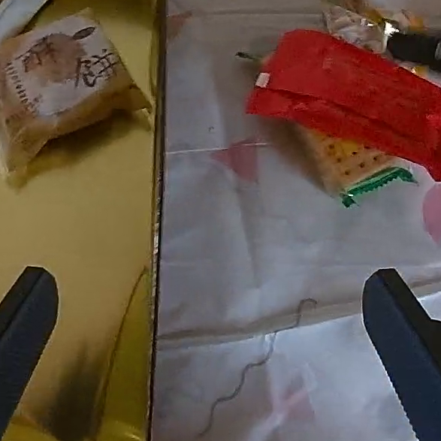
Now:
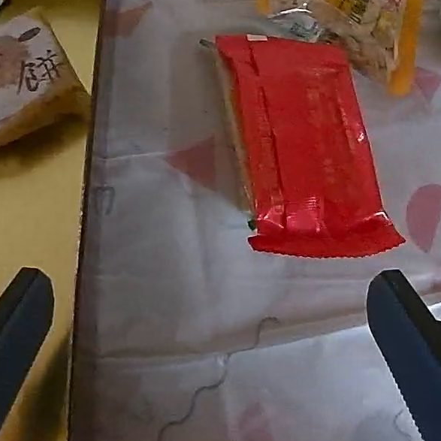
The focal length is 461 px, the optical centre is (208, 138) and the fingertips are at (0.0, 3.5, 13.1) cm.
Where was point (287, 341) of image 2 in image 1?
[324, 320]
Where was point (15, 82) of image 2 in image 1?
[71, 77]
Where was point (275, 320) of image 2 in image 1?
[313, 301]
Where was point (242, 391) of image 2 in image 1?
[285, 367]
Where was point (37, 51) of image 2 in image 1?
[92, 49]
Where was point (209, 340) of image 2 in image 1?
[256, 320]
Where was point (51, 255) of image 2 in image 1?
[97, 244]
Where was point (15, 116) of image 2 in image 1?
[73, 110]
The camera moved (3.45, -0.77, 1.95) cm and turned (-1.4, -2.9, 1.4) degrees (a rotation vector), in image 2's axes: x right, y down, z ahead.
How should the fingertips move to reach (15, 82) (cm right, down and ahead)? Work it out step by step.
Match in image 1: (71, 77)
Lens distortion: too large to triangulate
Estimated depth ≈ 21.2 cm
Right of the camera ≈ -9.5 cm
Down from the camera ≈ -2.8 cm
From the fingertips = (right, down, depth) − fingertips = (-9.5, -2.8, 21.2) − (0.0, 3.5, 13.1) = (-9.5, -6.3, 8.1) cm
Is that point where the fingertips would close? no
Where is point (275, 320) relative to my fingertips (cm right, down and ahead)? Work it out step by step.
Match in image 1: (313, 301)
Lens distortion: large, but it mostly cancels out here
Without the rotation = (313, 301) rotated by (1.4, 2.9, -1.4) degrees = (341, 288)
Disparity in x = 341 − 275 = 66 px
Pixels from centre = 341 − 208 = 133 px
Depth = (focal length × move right − pixels from centre × move ahead) / disparity = (461 × 3.45 − 133 × 1.95) / 66 = (1590.45 − 259.35) / 66 = 1331.1 / 66 = 20.2 cm
Right of the camera ≈ 3.1 cm
Down from the camera ≈ 8.5 cm
From the fingertips = (right, down, depth) − fingertips = (3.1, 8.5, 20.2) − (0.0, 3.5, 13.1) = (3.1, 5.0, 7.1) cm
Is that point where the fingertips would close? no
